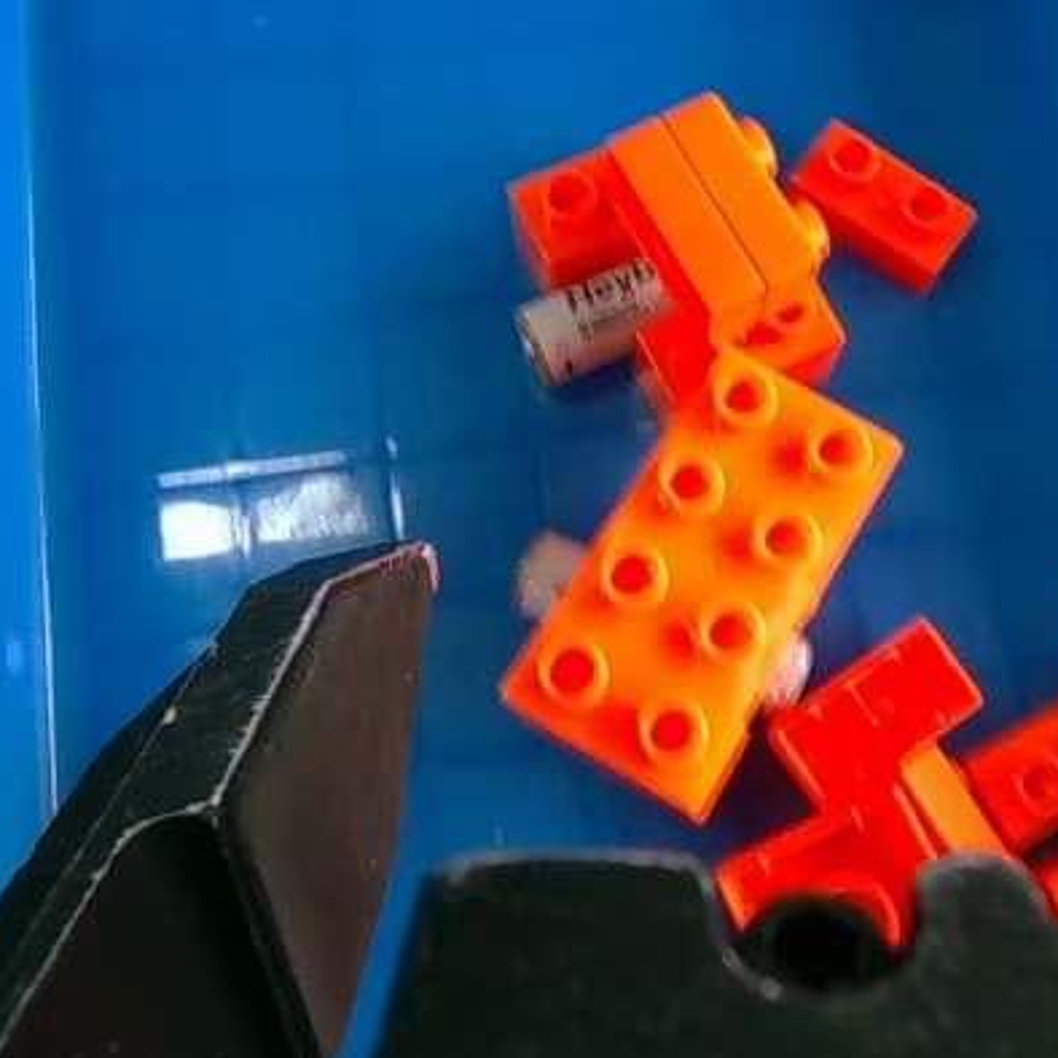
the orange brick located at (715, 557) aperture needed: 30 millimeters
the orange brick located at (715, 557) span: 61 millimeters
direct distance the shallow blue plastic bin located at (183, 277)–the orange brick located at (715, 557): 110 millimeters
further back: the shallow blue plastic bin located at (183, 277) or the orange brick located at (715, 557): the shallow blue plastic bin
